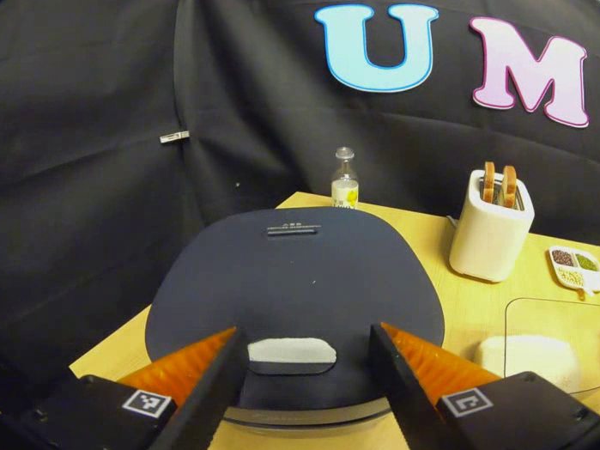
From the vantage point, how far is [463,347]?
0.993 feet

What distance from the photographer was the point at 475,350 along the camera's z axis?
292 mm

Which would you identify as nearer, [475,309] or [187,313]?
[187,313]

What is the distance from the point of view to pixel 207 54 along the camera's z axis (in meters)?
0.694

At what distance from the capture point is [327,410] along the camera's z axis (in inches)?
4.39

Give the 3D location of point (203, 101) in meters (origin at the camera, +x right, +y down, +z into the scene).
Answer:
(-0.316, -0.450, 0.770)

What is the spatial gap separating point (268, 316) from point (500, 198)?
0.444m

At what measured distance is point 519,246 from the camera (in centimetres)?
35.4

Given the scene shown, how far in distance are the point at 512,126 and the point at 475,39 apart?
0.265 m

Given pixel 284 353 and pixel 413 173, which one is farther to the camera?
pixel 413 173

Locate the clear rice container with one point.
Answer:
(554, 345)

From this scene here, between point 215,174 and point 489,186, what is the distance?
2.568ft

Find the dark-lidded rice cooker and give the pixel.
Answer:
[293, 289]

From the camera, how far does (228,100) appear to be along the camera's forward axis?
2.458ft

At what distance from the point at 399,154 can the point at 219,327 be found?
2.105ft

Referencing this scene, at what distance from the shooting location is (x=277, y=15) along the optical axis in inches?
22.86

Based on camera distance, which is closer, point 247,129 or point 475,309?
point 475,309

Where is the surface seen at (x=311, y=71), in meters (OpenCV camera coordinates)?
(0.027, -0.469, 0.636)

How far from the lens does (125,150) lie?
26.29 inches
